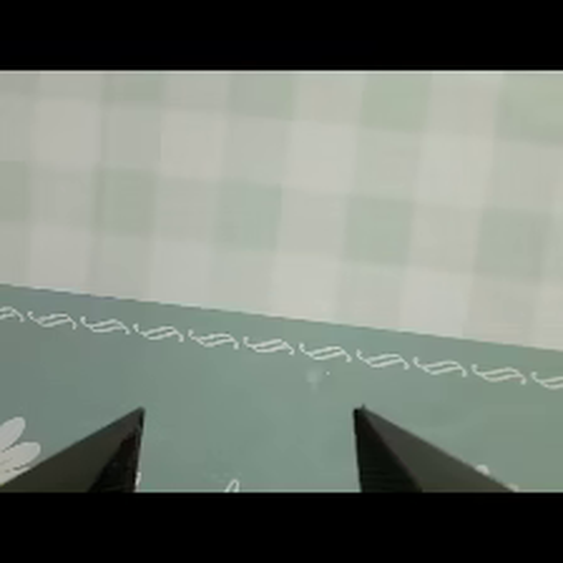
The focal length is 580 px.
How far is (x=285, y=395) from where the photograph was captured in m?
0.362

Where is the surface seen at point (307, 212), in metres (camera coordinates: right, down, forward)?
(0.039, -0.062, 0.352)

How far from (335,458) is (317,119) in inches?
8.24

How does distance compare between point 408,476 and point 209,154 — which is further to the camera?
point 209,154

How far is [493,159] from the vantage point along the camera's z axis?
0.339 metres

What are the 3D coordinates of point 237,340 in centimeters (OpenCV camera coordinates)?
(-0.4, 1.7, 36.2)

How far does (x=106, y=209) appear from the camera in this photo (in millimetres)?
363

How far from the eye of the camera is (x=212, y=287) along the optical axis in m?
0.361

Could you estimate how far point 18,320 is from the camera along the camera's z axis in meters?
0.373

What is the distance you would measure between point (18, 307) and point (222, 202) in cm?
14.8

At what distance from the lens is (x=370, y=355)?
35.6cm

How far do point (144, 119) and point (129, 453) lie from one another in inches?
9.58

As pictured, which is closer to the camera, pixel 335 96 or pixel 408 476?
pixel 408 476

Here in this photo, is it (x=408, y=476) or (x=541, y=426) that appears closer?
(x=408, y=476)

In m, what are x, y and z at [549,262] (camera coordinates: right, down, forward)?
(0.180, -0.030, 0.342)

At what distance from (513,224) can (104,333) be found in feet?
0.850

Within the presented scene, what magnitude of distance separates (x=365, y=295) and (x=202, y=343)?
10.6cm

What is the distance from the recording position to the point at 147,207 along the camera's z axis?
36.1 cm

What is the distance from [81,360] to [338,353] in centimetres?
16.4

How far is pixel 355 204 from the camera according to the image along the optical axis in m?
0.349

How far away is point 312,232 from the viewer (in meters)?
0.353
